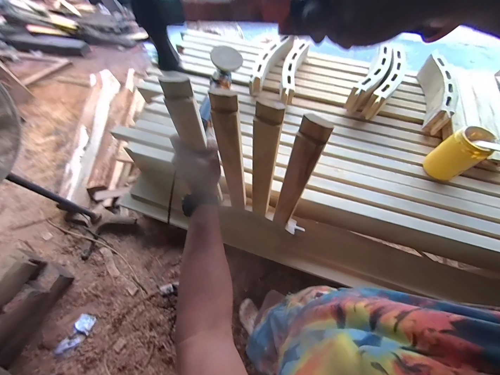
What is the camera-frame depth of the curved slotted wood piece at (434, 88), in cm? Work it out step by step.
Edge pixels: (433, 52), (441, 129)
True span across the line of sight ~ 26.9 cm
Span in the image = sqrt((441 - 433)**2 + (129 - 52)**2) = 77 px
Focal length ~ 220 px
Distance from the camera = focal length * true span / span in the image = 220 * 26.9 / 77 = 76.9 cm
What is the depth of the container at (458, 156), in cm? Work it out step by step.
Edge pixels: (425, 172), (492, 133)
True span across the line of sight ~ 22.1 cm
Span in the image = sqrt((492 - 425)**2 + (172 - 133)**2) = 78 px
Distance from the camera = focal length * true span / span in the image = 220 * 22.1 / 78 = 62.3 cm
